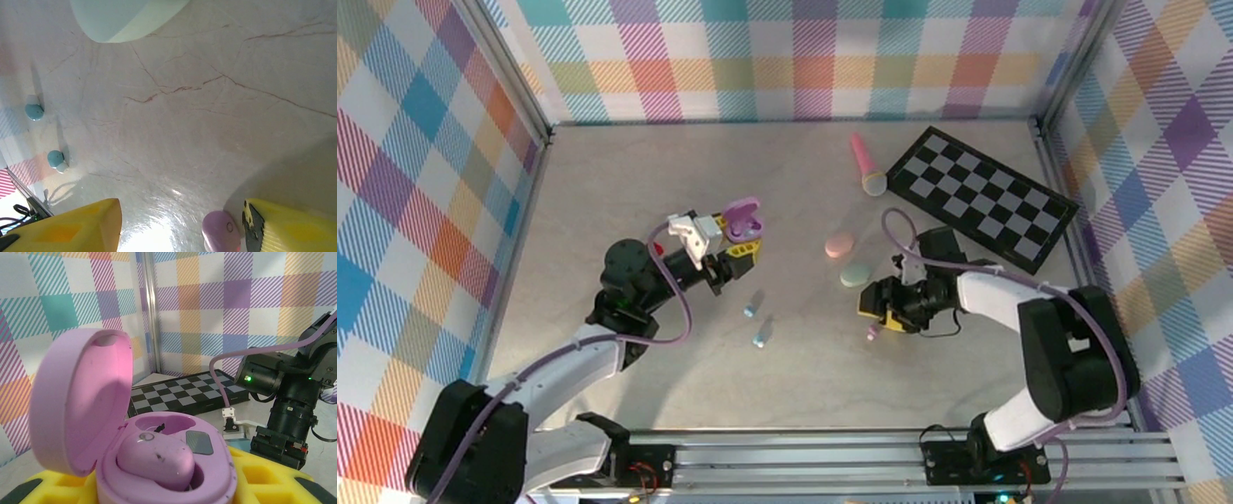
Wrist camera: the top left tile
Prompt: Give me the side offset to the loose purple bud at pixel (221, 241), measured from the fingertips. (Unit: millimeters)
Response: right by 18 millimeters

